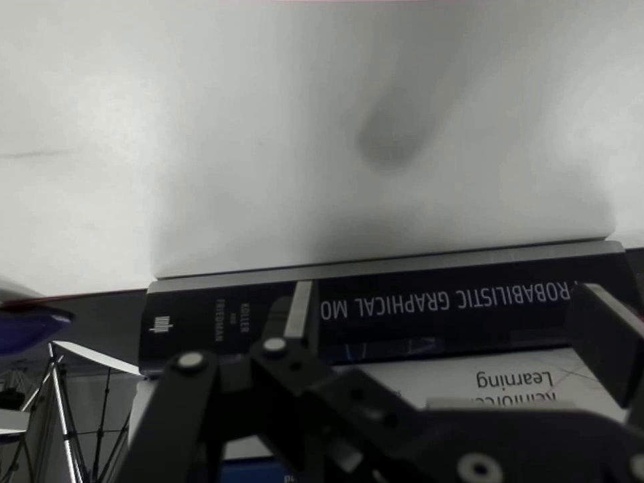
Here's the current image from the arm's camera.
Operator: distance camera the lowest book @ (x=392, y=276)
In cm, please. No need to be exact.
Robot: 22 centimetres
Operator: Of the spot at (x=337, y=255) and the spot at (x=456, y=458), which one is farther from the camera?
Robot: The spot at (x=337, y=255)
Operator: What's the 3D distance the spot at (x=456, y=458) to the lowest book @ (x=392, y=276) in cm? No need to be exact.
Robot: 16 centimetres
